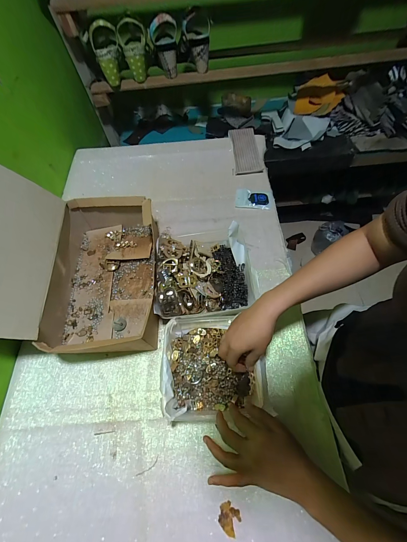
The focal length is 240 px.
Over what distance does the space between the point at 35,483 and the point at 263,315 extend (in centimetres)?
47.1

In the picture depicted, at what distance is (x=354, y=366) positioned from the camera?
315mm

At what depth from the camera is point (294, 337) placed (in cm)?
48.9

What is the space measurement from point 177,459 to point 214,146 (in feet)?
2.559

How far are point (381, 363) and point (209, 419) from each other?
0.895ft

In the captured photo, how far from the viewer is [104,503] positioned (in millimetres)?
386

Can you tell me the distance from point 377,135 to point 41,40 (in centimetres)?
111.2

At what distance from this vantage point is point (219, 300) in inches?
19.84

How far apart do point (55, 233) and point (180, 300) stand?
12.16 inches

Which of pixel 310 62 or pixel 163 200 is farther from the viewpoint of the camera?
pixel 310 62

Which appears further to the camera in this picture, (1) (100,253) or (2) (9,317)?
(1) (100,253)

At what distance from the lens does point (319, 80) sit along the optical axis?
0.864m

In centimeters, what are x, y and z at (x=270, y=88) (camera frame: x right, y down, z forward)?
(28.0, -76.8, 101.1)

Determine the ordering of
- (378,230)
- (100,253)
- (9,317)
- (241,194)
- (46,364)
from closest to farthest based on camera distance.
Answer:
1. (378,230)
2. (9,317)
3. (46,364)
4. (100,253)
5. (241,194)

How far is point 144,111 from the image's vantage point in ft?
3.364

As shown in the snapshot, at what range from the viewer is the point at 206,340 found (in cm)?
45.5

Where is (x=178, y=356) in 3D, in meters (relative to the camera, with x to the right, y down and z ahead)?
(-0.047, 0.158, 0.447)

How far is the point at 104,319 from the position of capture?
0.517 meters

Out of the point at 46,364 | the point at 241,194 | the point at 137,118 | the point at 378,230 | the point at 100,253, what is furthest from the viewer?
the point at 137,118

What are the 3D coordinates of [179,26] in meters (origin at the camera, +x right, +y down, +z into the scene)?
(-0.068, -0.707, 0.695)

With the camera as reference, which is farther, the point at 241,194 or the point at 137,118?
the point at 137,118

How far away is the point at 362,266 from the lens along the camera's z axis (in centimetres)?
35.2

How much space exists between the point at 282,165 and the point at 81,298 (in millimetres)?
798
